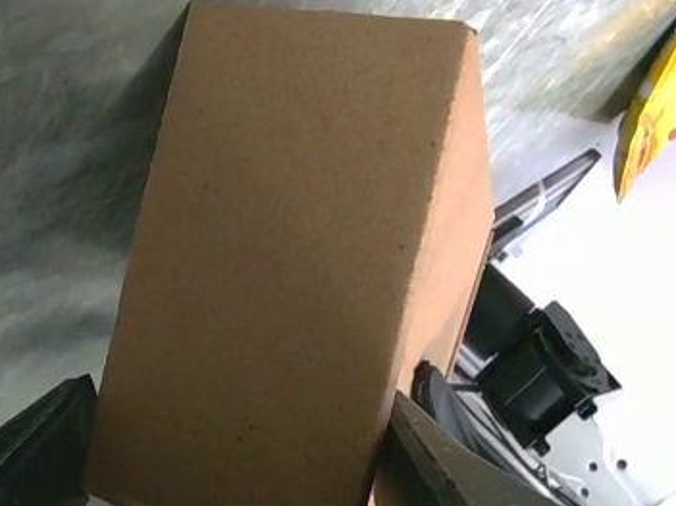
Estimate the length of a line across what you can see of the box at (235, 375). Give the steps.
Actual size ~ 5.1 cm
Edge pixels: (111, 346), (390, 411)
Size in the image = sqrt((390 - 111)**2 + (411 - 346)**2) = 286 px
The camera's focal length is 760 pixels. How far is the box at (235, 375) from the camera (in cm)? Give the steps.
Depth = focal length * actual size / size in the image = 760 * 5.1 / 286 = 13.6 cm
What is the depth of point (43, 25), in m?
0.115
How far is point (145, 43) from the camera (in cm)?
13.5
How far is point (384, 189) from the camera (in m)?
0.125
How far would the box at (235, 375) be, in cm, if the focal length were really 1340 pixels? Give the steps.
Depth = focal length * actual size / size in the image = 1340 * 5.1 / 286 = 23.9 cm
